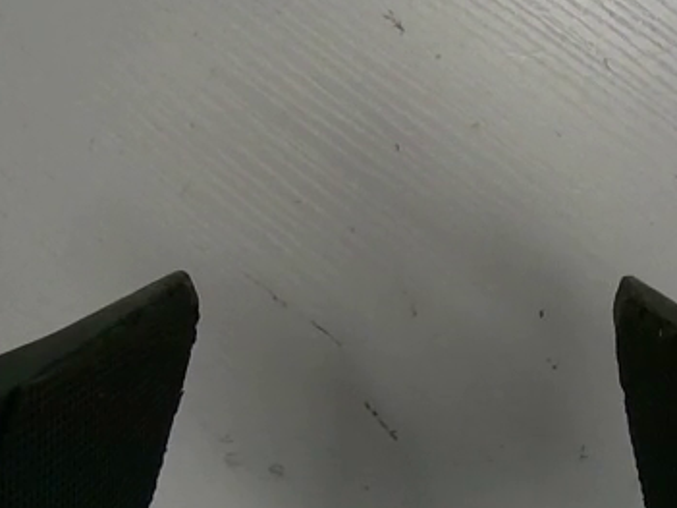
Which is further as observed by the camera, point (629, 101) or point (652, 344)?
point (629, 101)

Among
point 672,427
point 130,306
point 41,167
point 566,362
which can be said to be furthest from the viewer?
point 41,167

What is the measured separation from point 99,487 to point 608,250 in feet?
0.53

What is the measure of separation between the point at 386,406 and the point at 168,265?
0.08 metres

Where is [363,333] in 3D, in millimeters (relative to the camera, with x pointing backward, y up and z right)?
(-244, -25, 9)

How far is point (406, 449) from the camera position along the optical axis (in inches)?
9.81

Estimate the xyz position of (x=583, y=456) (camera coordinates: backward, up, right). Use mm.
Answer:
(-237, -65, 78)

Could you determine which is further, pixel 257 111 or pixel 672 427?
pixel 257 111

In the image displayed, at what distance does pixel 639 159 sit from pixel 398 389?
104 mm

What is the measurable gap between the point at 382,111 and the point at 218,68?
5.3cm

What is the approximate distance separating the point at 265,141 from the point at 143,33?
5.0 cm

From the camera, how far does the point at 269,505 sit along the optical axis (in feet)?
0.87

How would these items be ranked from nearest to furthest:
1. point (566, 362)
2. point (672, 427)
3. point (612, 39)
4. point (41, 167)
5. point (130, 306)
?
1. point (672, 427)
2. point (130, 306)
3. point (612, 39)
4. point (566, 362)
5. point (41, 167)

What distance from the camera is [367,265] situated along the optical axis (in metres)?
0.24

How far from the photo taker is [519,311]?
0.759 ft

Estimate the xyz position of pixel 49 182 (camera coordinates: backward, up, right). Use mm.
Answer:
(-256, 24, -93)

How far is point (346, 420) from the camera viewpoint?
25.2cm

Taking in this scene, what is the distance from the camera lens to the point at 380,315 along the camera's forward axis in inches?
9.50

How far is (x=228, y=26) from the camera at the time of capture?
0.762ft

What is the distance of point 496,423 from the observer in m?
0.24

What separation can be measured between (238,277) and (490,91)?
0.10 meters

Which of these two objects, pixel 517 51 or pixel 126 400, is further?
pixel 517 51

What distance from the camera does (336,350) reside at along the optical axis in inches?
9.73
